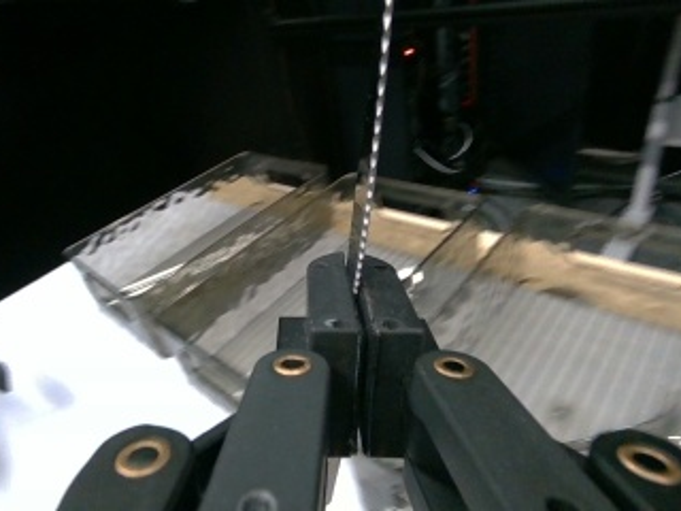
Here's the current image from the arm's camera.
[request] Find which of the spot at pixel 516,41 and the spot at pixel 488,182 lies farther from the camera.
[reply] The spot at pixel 488,182 is the more distant one.
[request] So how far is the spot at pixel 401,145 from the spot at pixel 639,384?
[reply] It comes to 125cm.
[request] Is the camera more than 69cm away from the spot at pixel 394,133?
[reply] yep
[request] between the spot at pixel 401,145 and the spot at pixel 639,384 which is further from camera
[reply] The spot at pixel 401,145 is deeper.
